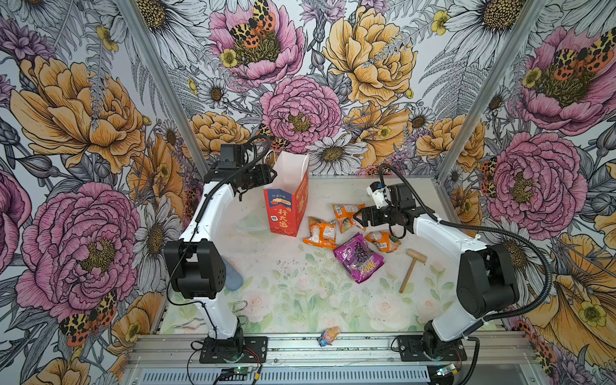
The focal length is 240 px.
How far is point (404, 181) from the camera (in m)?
0.644
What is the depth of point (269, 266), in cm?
94.2
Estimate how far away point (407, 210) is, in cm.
67.8
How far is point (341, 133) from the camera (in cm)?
108.6
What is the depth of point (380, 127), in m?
1.059
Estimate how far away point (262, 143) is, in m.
1.123
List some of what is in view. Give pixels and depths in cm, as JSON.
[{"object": "wooden mallet", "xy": [416, 256], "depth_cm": 94.2}]
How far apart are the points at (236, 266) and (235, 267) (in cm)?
0.6
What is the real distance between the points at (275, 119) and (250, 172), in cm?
37.4
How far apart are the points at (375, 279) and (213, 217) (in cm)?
63.4
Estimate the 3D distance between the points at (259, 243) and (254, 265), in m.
0.099
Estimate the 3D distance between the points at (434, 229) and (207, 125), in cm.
96.4
